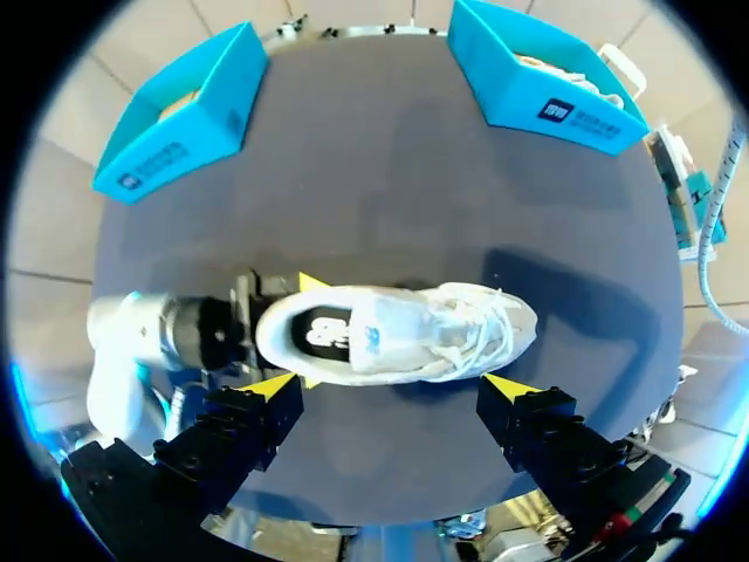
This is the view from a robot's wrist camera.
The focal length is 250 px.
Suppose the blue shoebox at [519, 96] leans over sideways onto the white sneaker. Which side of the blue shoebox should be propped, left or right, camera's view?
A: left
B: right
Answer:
A
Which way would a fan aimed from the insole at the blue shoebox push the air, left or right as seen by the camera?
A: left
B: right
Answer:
B
